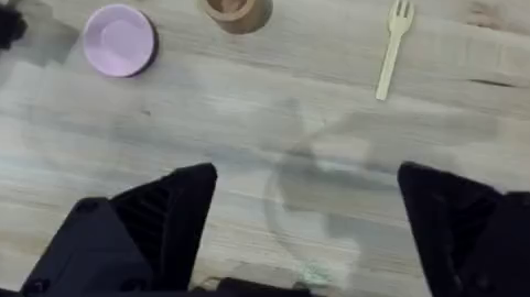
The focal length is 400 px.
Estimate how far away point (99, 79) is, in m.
0.458
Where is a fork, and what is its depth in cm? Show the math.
Position in the image: (401, 15)
Edges: (380, 100), (405, 0)
Apparent size = sqrt((405 - 380)^2 + (100 - 0)^2) = 103 px
Actual size: about 11.2 cm
Depth = focal length * actual size / apparent size = 400 * 11.2 / 103 = 43.5 cm
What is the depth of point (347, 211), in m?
0.459
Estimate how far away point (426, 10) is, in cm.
44.4
